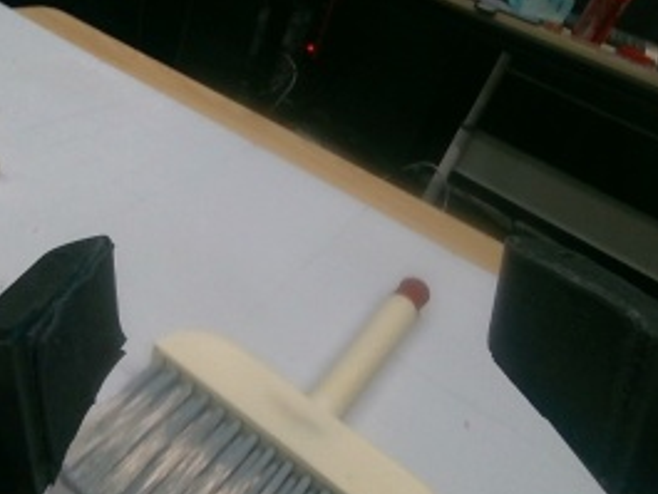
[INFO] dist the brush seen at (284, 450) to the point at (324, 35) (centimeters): 199.6
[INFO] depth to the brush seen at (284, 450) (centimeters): 23.3
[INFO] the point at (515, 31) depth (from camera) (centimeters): 106.6
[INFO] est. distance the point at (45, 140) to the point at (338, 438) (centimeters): 31.3
